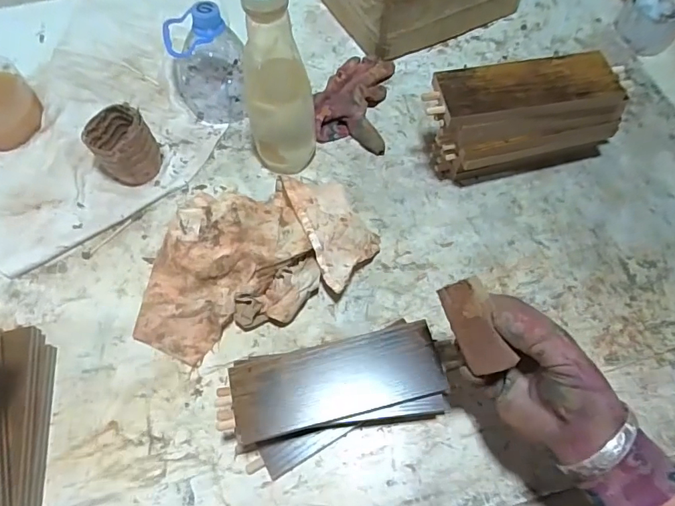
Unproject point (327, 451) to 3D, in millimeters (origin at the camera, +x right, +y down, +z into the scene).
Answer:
(-10, 186, 433)

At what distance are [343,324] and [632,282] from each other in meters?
0.319

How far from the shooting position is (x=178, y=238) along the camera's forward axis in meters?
0.475

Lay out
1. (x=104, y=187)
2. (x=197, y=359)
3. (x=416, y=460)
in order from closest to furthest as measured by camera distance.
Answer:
(x=416, y=460)
(x=197, y=359)
(x=104, y=187)

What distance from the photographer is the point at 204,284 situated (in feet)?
1.581

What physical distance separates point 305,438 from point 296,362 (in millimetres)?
75

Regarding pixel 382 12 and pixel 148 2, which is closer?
pixel 382 12

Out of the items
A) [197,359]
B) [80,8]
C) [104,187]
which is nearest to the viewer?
[197,359]

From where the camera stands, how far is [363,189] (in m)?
0.571

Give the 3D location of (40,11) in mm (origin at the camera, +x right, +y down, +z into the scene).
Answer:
(-456, -372, 710)

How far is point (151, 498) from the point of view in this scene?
16.42 inches

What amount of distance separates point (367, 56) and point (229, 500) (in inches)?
22.89

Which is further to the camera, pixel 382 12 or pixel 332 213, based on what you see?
pixel 382 12

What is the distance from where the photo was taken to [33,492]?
1.347 ft

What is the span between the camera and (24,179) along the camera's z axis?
57.0 centimetres

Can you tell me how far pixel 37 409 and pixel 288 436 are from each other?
24.2cm

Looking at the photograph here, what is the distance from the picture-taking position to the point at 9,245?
1.731 feet

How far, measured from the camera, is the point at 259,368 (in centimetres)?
41.2

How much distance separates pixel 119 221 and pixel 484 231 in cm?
43.1

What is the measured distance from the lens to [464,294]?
0.334m

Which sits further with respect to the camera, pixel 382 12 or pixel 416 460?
pixel 382 12

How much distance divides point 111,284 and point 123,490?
8.30 inches

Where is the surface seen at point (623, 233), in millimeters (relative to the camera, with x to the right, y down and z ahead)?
(331, -22, 535)
